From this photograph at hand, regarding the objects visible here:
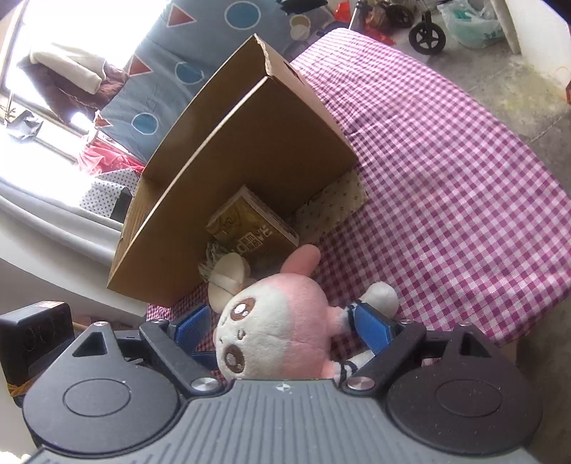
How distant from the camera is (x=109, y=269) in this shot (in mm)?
1134

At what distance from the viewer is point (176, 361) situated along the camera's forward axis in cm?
6.4

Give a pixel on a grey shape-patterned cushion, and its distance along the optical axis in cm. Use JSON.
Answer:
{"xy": [200, 60], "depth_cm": 135.2}

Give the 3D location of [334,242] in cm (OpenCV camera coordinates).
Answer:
(4.2, 0.0, 21.7)

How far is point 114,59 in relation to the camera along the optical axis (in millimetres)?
1284

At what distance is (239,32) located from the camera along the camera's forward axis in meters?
1.23

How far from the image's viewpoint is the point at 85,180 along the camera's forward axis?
1.78 meters

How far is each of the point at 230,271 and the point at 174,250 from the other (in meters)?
0.13

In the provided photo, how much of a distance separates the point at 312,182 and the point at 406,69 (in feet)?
0.58

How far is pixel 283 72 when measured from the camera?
0.21 m

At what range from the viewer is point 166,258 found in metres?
0.29

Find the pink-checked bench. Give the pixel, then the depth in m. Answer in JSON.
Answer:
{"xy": [445, 160], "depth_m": 0.166}

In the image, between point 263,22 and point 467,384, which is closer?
point 467,384

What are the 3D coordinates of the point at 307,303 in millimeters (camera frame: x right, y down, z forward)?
(12, 30, 129)

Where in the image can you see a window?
[41, 26]

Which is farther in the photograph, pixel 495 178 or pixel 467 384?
pixel 495 178

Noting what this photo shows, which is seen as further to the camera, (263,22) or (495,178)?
(263,22)

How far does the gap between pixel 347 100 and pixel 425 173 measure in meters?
0.16

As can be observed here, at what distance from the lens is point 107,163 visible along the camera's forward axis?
5.810ft

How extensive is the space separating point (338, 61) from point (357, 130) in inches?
7.33
